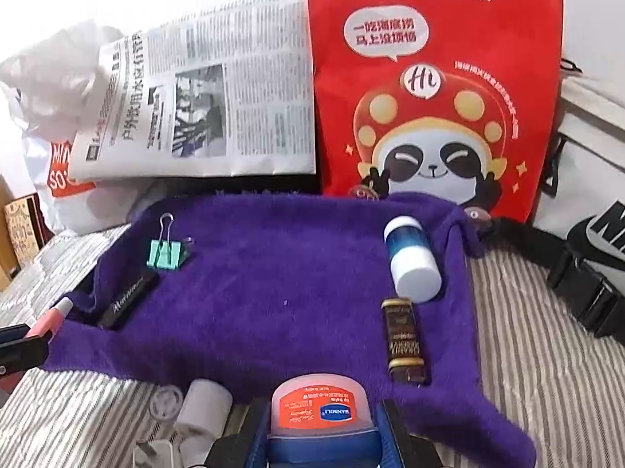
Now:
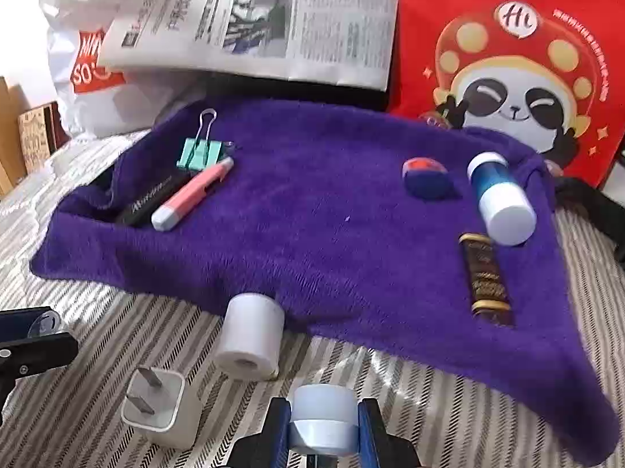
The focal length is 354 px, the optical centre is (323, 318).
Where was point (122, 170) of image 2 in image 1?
[102, 273]
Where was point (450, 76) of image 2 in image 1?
[370, 149]
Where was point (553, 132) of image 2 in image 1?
[472, 180]
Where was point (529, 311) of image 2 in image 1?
[444, 360]
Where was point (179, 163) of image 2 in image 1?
[148, 263]
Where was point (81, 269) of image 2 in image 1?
[78, 361]
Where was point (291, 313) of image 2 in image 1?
[238, 392]
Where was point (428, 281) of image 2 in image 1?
[352, 348]
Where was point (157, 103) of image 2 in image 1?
[125, 203]
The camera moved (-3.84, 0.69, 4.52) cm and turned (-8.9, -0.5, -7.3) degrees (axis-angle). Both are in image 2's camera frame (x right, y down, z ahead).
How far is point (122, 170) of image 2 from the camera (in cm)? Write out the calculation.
Same point in image 1: (102, 273)
Lens distortion: too large to triangulate
Depth by eye ≈ 23.4 cm
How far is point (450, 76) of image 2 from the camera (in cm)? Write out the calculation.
Same point in image 1: (370, 149)
Lens distortion: too large to triangulate
Depth by eye ≈ 23.7 cm
